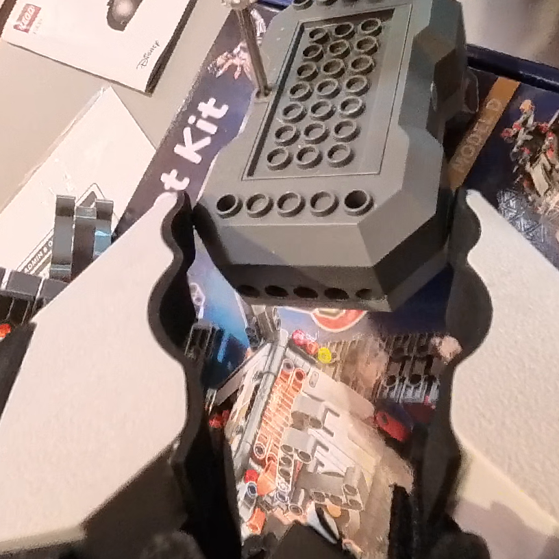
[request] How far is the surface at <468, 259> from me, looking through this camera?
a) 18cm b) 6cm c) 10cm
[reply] c
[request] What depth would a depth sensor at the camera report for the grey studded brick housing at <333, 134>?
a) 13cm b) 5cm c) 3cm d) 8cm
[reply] a
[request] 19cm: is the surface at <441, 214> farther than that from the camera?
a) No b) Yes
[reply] a
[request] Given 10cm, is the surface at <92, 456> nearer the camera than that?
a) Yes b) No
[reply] a
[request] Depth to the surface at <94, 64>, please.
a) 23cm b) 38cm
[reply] b
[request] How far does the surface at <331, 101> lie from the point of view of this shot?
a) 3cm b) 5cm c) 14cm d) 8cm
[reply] c
